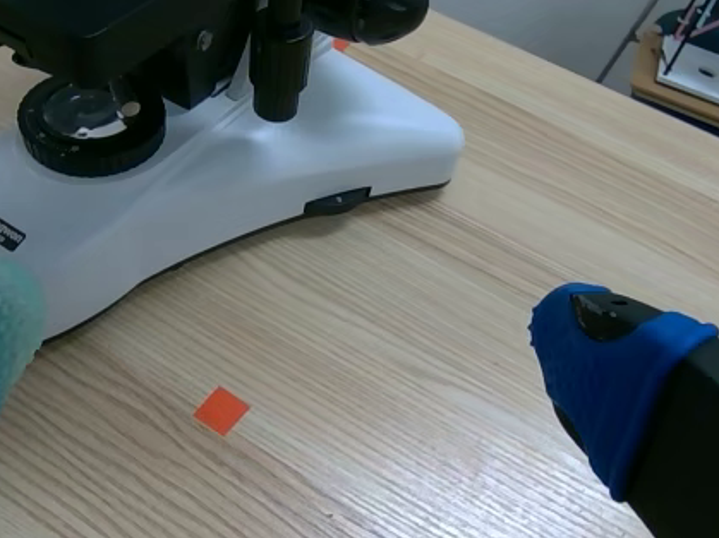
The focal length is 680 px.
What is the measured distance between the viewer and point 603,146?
495 mm

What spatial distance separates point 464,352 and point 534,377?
0.132 feet

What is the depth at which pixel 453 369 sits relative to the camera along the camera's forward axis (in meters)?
0.357

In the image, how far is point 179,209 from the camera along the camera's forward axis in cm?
31.9

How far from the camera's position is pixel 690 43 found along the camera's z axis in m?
1.180

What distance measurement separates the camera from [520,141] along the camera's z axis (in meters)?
0.484

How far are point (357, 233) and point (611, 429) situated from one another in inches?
12.14

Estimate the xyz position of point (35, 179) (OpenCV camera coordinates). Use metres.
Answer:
(-0.145, -0.040, 0.296)

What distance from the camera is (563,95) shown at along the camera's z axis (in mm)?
528

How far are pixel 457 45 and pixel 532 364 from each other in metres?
0.293

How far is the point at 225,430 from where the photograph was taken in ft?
1.027

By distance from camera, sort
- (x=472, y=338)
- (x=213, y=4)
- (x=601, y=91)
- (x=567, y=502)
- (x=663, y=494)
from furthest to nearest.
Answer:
1. (x=601, y=91)
2. (x=472, y=338)
3. (x=567, y=502)
4. (x=213, y=4)
5. (x=663, y=494)

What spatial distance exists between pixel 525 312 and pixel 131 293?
8.64 inches

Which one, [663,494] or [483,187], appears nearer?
[663,494]

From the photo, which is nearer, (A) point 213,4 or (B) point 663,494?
(B) point 663,494

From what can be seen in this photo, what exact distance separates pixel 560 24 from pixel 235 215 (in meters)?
1.290

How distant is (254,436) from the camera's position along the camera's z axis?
0.314 meters

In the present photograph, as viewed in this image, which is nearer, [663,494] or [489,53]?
[663,494]

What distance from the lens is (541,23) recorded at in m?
1.441

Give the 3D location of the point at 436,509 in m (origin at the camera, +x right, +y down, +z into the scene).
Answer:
(0.036, 0.111, 0.308)

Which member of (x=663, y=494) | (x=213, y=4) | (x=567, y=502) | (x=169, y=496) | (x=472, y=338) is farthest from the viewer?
(x=472, y=338)

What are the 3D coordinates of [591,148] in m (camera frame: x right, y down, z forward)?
(0.167, -0.087, 0.491)

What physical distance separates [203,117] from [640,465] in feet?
0.932
